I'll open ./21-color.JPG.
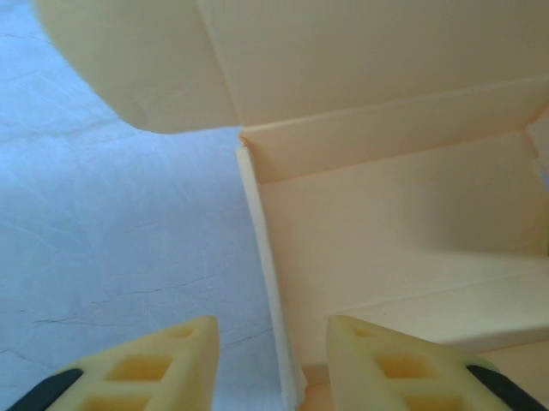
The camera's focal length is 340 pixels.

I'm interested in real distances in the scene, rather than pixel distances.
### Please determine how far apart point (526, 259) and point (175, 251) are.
about 6.7 inches

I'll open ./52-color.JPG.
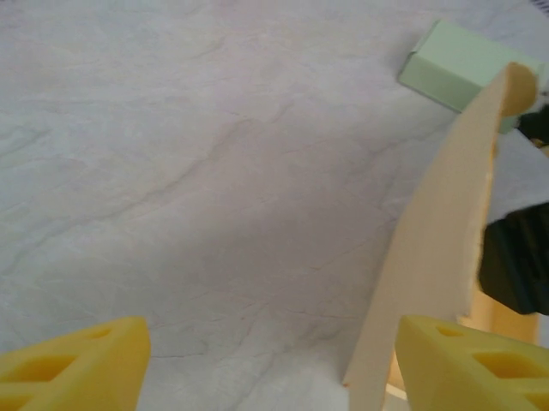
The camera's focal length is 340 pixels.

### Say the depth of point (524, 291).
about 8.1 inches

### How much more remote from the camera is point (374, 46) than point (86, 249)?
about 7.7 inches

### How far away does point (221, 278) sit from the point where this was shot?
about 10.9 inches

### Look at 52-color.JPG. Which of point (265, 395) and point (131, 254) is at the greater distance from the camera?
point (131, 254)

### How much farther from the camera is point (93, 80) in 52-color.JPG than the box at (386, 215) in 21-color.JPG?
8.1 inches

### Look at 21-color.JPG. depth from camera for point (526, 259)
about 6.2 inches

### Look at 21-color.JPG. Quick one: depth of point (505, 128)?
about 6.8 inches

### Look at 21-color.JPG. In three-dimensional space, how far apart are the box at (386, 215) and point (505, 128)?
about 3.1 inches

